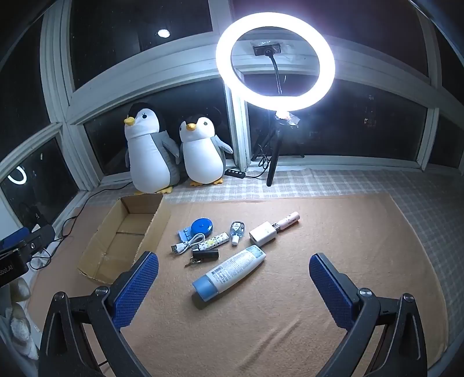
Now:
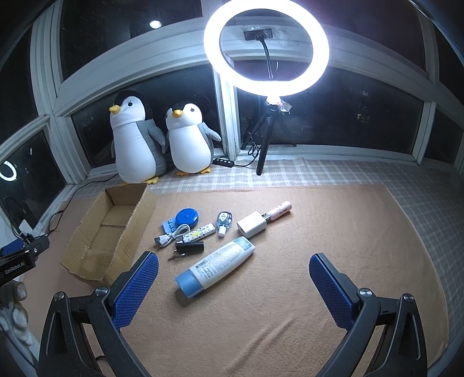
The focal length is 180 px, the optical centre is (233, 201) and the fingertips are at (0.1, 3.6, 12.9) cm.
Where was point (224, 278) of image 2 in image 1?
[238, 283]
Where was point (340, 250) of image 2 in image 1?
[344, 257]
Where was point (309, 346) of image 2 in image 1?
[314, 345]
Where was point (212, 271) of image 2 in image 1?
[226, 277]
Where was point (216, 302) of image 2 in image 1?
[230, 305]
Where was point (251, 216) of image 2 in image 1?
[262, 226]
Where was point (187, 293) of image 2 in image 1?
[203, 297]
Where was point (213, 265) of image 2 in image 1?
[227, 271]
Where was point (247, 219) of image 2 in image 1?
[259, 229]
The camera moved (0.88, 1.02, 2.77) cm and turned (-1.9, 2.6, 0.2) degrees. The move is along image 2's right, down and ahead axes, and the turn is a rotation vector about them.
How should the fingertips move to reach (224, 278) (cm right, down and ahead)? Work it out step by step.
Match in image 1: (238, 283)
Lens distortion: small
With the camera's turn undone = (238, 283) rotated by (1.9, -2.6, -0.2) degrees = (230, 276)
Parallax in x = 230 - 224 = 6 px, too small to triangulate
Depth by eye ~ 27.9 cm
Right of the camera ~ -1.4 cm
Down from the camera ~ 12.9 cm
From the fingertips = (right, down, depth) - fingertips = (-1.4, 12.9, 27.9) - (0.1, 3.6, 12.9) = (-1.5, 9.3, 15.0) cm
Between the fingers? no
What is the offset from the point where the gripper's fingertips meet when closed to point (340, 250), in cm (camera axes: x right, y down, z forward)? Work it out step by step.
Match in image 1: (344, 257)
Lens distortion: too large to triangulate
Depth by eye ~ 28.8 cm
Right of the camera ~ 20.5 cm
Down from the camera ~ 9.3 cm
From the fingertips = (right, down, depth) - fingertips = (20.5, 9.3, 28.8) - (0.1, 3.6, 12.9) = (20.4, 5.7, 15.9) cm
Between the fingers? no
